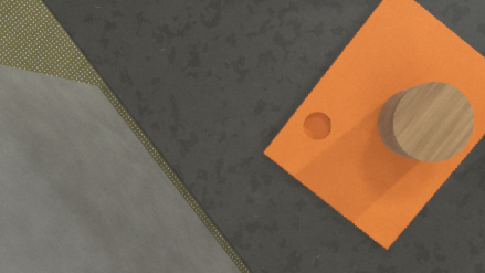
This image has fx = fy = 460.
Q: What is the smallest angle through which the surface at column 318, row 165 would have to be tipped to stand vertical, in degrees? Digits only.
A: 90
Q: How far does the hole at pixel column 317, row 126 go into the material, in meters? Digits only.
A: 0.006
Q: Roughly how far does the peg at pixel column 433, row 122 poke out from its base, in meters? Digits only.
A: 0.046
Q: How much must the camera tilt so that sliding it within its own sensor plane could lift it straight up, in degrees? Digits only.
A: 85
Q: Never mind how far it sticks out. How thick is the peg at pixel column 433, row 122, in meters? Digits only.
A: 0.047
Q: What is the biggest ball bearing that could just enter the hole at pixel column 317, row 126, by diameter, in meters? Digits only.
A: 0.019
